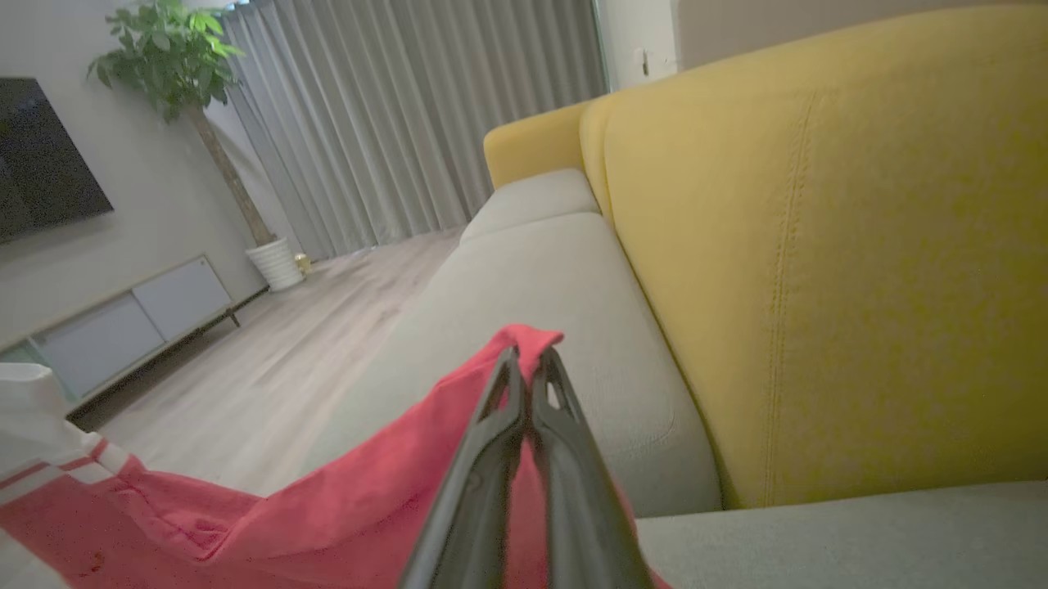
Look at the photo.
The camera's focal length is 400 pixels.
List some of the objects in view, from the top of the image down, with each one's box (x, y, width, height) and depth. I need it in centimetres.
1. gray curtain: [225, 0, 379, 259]; 336.1 cm
2. potted green plant: [88, 0, 214, 290]; 256.3 cm
3. yellow and gray sofa: [311, 6, 737, 581]; 31.1 cm
4. white tv cabinet: [21, 255, 218, 156]; 178.2 cm

